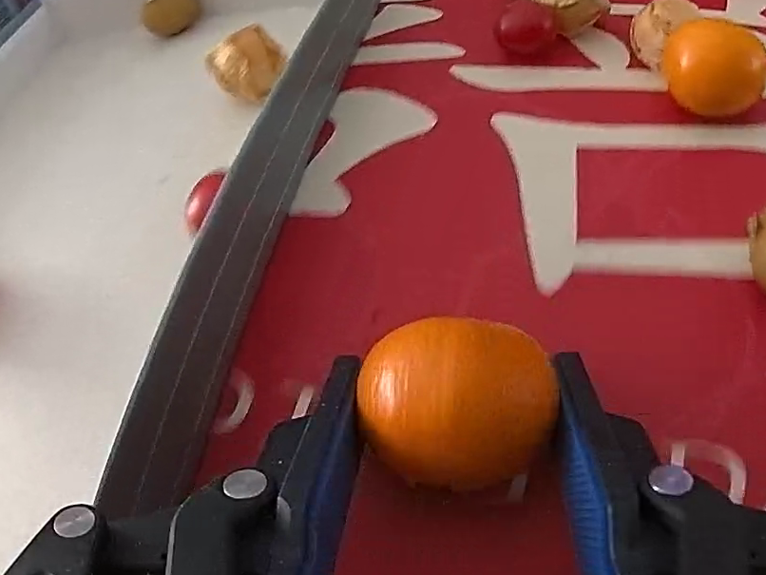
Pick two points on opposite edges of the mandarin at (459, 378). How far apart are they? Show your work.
True span ≈ 3.2 cm
Edge pixels: (445, 490), (468, 316)
Apparent span = sqrt((468 - 445)^2 + (490 - 316)^2) = 176 px
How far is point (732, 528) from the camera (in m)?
0.064
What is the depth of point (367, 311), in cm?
14.7
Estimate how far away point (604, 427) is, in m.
0.091
